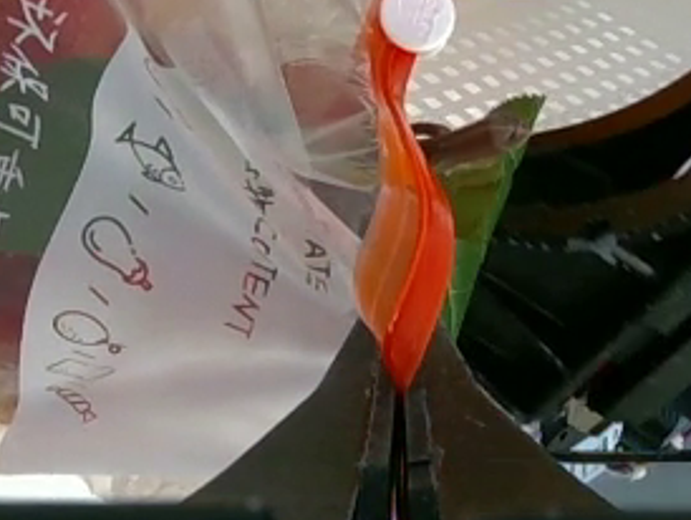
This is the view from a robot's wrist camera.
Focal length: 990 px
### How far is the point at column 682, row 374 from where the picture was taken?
10.0in.

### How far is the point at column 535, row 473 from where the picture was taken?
3.3in.

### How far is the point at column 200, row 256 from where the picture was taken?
6.5in.

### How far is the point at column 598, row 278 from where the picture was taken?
10.0in.

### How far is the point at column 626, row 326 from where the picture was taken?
9.9in.

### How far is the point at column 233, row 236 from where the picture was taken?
6.4in.

